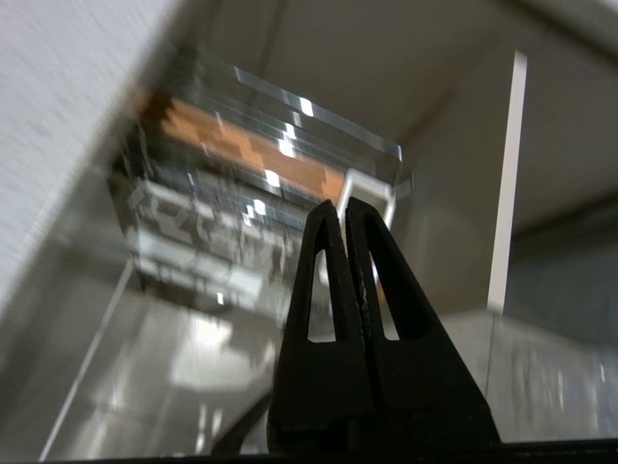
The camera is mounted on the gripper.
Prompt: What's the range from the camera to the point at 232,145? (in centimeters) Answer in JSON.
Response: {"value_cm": 55.2}

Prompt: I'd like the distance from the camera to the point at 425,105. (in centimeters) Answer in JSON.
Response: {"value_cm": 65.1}

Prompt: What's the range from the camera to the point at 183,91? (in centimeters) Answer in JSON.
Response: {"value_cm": 63.2}

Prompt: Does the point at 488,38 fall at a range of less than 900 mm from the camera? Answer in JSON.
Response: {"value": true}

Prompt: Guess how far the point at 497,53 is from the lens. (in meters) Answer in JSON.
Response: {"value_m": 0.527}

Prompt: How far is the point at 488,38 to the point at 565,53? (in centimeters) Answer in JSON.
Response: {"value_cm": 9.1}

